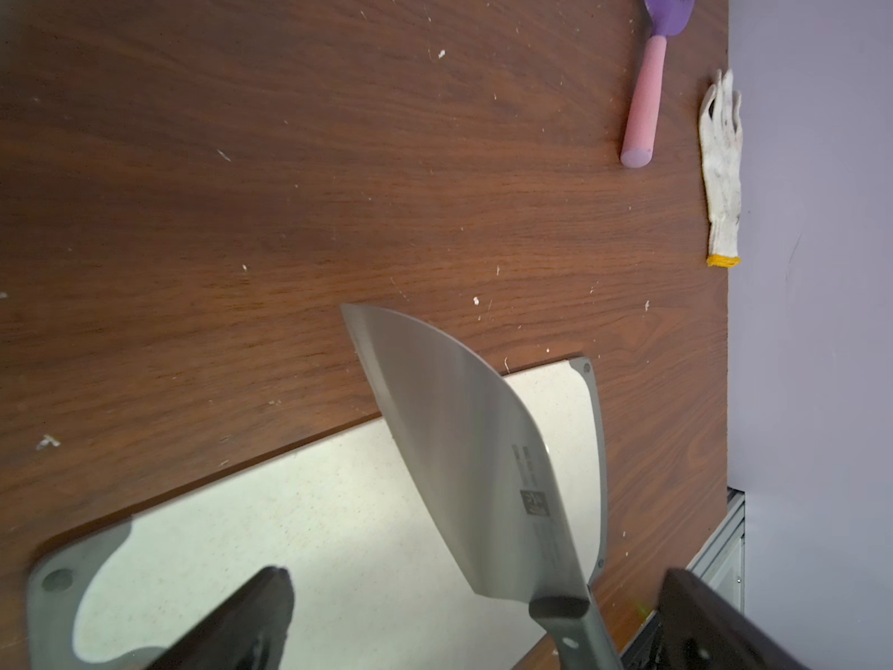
[request] The cutting board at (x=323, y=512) — left of the gripper or not? Reply YES or NO.
[reply] YES
[request] Find the distance between the cutting board and the camera. Give it in meters.
[reply] 0.192 m
